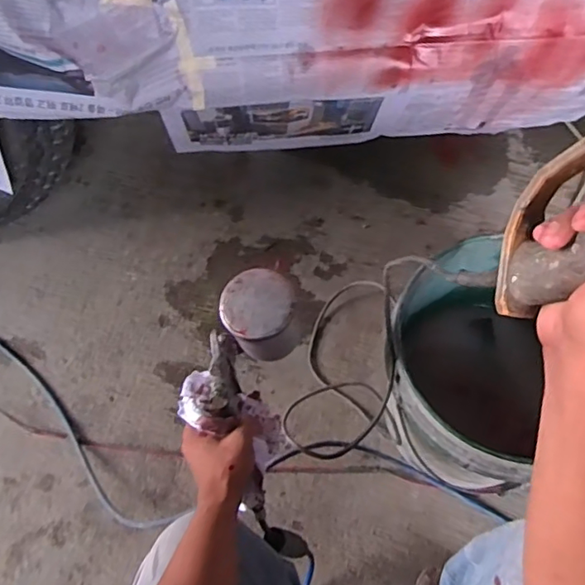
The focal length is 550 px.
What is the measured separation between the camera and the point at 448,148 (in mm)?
1187

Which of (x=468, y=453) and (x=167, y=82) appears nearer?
(x=468, y=453)

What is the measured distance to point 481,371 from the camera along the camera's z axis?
2.504 feet

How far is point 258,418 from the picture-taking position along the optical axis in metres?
0.692

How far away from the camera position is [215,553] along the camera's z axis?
0.545 meters

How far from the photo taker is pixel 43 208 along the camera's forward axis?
3.848 ft

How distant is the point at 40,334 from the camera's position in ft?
3.464

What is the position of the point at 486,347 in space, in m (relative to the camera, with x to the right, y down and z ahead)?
(0.281, 0.081, 0.801)

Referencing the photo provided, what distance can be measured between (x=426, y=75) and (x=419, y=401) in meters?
0.523

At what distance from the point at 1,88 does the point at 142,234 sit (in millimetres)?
422

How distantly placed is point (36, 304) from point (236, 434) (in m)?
0.661

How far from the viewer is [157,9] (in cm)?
74.8

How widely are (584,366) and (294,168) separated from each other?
0.902m

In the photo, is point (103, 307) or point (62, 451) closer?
point (62, 451)

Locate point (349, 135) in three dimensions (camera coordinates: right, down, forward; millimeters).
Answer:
(108, -298, 1047)

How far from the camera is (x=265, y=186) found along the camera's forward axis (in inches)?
45.62

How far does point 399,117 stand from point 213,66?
0.356 metres

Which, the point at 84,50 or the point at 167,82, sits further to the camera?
the point at 167,82

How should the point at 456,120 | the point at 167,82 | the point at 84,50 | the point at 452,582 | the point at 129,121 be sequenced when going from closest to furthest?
the point at 452,582
the point at 84,50
the point at 167,82
the point at 456,120
the point at 129,121

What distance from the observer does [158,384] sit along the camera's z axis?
99.6 cm

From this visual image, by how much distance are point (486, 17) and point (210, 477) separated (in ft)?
2.459

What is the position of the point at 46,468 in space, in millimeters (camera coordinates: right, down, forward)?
(-414, 297, 935)

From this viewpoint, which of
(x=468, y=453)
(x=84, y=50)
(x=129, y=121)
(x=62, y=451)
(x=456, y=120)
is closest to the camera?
(x=468, y=453)
